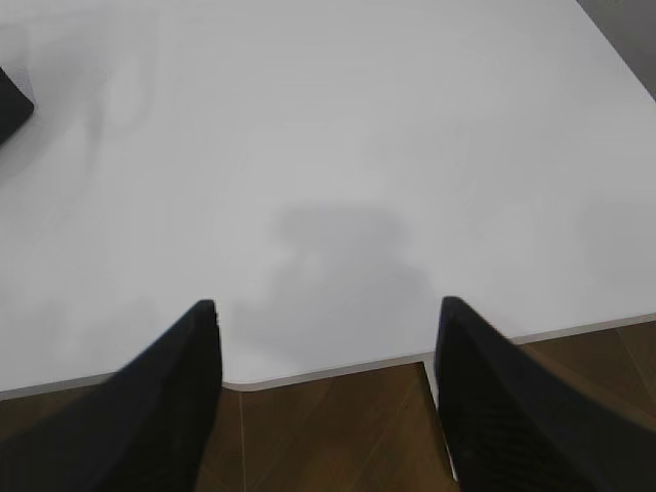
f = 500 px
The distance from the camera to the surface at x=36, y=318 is 38 cm.
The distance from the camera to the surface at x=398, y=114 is 48 cm.
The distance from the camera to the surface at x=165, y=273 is 40 cm.
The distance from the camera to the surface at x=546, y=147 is 45 cm.
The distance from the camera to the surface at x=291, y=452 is 115 cm.
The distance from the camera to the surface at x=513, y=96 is 48 cm.
